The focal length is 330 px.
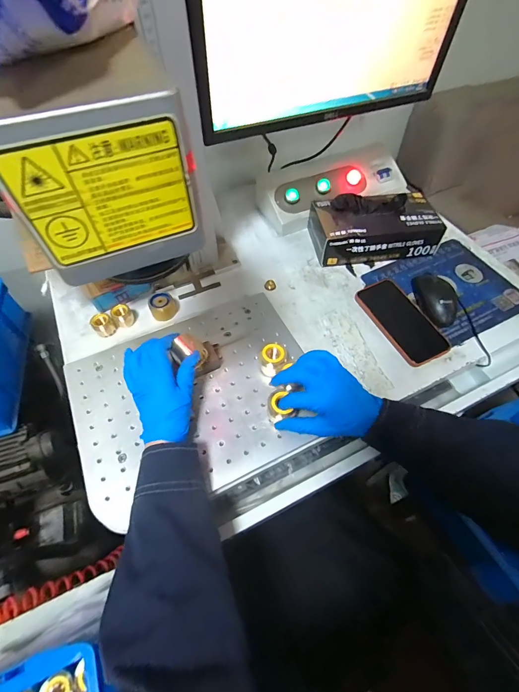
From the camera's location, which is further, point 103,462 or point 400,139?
point 400,139

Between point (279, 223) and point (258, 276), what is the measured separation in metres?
0.140

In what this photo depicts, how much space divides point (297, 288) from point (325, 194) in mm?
243

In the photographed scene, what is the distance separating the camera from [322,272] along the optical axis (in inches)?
24.25

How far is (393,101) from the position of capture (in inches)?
22.32

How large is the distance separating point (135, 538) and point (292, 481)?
0.727ft

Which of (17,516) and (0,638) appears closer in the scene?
(0,638)

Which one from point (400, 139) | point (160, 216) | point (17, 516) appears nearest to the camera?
point (160, 216)

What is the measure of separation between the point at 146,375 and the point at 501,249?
2.878 feet

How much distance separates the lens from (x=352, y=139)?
0.944 metres

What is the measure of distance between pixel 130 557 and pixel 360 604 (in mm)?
314

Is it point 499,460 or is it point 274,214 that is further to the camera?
point 274,214

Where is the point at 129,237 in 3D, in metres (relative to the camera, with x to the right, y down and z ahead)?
(-0.079, -0.066, 0.197)

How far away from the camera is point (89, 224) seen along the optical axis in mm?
181

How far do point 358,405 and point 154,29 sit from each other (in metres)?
0.464

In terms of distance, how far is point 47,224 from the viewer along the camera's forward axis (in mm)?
172

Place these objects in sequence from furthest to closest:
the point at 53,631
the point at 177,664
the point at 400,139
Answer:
the point at 400,139 → the point at 53,631 → the point at 177,664

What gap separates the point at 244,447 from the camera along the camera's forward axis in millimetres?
426

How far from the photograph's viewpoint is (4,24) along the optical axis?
147 mm

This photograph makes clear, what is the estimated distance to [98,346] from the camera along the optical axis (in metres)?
0.523

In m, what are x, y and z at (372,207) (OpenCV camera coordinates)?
(0.202, -0.248, 0.583)

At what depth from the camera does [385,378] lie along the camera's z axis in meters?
0.489

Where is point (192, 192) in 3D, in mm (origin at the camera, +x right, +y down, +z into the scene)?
(-40, -91, 192)
